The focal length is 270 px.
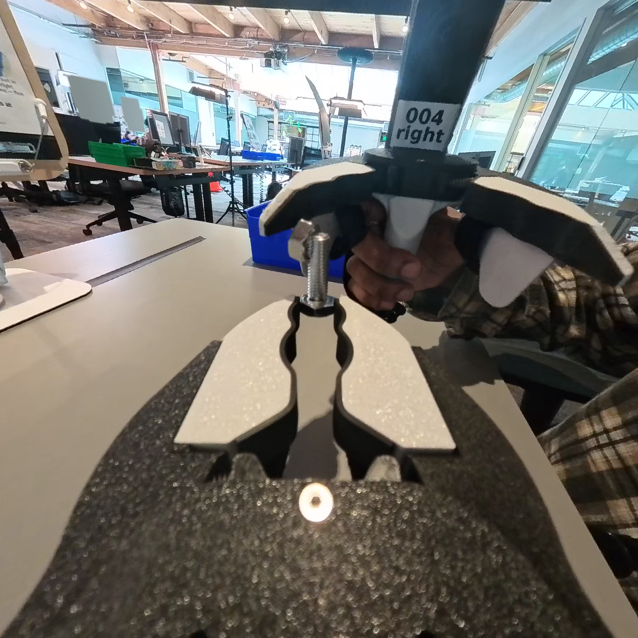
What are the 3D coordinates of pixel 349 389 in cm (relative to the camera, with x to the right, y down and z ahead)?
(0.9, 2.0, 7.8)

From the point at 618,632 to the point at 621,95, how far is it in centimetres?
449.0

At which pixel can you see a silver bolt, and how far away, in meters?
(316, 272), 0.117 meters

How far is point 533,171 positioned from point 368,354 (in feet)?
14.956

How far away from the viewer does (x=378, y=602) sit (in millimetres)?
39

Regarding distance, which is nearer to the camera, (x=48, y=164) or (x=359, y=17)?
(x=48, y=164)

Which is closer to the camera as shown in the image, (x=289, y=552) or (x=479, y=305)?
(x=289, y=552)

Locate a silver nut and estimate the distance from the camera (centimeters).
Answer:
(302, 238), 11.2 centimeters

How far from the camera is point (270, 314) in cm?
10.9

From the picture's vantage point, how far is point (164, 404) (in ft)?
0.235

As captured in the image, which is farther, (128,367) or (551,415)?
(551,415)

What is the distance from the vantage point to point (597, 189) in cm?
280.0

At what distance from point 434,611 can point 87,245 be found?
71.9 cm

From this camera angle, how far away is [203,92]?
252.6 cm

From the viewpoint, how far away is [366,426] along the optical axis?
68 mm

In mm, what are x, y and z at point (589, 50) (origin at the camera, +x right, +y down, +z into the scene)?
(2796, -2778, 2768)

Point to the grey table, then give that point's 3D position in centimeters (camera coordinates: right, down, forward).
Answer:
(138, 338), at (-21.2, 2.3, 31.3)

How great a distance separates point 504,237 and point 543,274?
0.724ft

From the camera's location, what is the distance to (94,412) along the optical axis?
0.742 ft

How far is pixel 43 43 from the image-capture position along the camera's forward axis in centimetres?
475.4
